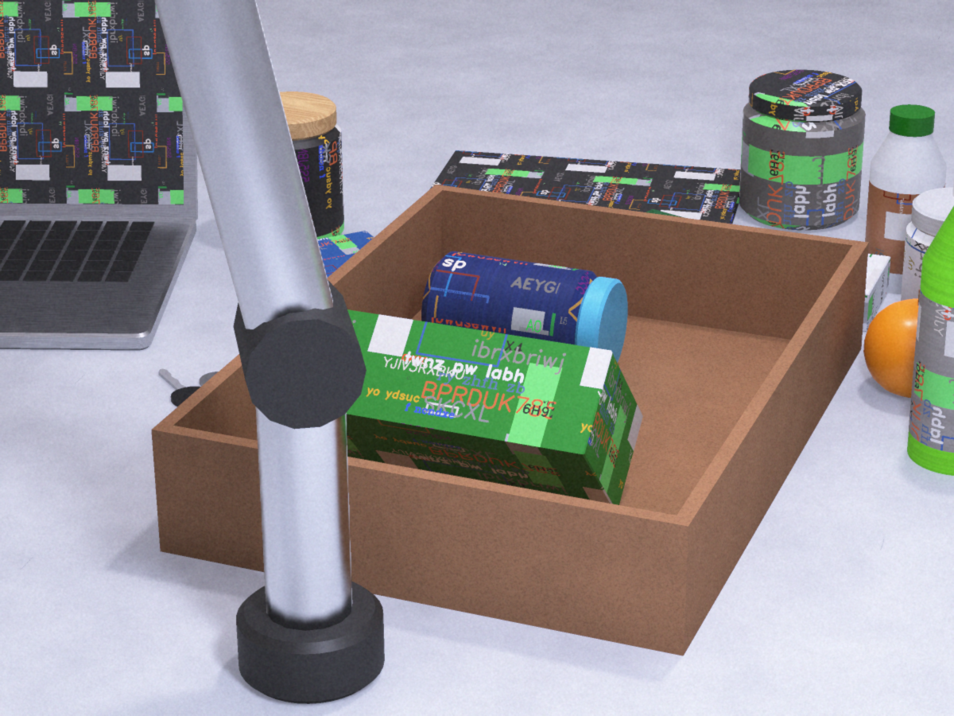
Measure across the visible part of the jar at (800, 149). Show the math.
Actual span: about 8.8 cm
Endpoints: (742, 147), (863, 152)
Span in pixels = sqrt((863 - 742)^2 + (152 - 147)^2) = 121 px
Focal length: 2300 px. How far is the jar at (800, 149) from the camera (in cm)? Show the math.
Depth = focal length * actual span / span in pixels = 2300 * 8.8 / 121 = 167.3 cm
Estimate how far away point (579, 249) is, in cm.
154.2
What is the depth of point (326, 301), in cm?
106.6
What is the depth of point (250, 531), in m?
1.238
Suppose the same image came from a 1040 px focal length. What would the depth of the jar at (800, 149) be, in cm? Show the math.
Depth = focal length * actual span / span in pixels = 1040 * 8.8 / 121 = 75.6 cm
